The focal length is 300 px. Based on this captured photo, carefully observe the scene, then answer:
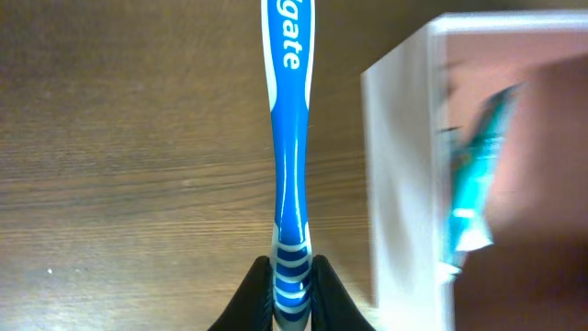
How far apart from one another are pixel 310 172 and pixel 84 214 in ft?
0.54

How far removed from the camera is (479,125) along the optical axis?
0.20m

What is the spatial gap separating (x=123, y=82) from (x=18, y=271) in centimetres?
15.2

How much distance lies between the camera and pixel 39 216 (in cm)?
20.8

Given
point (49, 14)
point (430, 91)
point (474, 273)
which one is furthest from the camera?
point (474, 273)

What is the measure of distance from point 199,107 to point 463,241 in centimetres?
20.6

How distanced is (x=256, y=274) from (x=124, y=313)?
19.6 cm

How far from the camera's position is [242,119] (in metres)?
0.22

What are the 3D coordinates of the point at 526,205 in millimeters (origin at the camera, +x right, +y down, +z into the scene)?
(195, 33, 248)

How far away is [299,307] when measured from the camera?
8.2cm

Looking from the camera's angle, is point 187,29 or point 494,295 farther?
point 494,295

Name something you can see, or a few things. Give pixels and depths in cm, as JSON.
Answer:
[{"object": "toothbrush", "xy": [289, 138], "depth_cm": 8.1}]

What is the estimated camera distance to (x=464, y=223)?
0.19 meters

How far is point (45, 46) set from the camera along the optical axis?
0.20 m

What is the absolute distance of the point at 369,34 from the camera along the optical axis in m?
0.23

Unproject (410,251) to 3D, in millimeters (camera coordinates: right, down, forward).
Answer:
(68, 50, 174)

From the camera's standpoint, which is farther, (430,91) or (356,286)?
(356,286)

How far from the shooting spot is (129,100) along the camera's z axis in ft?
0.70
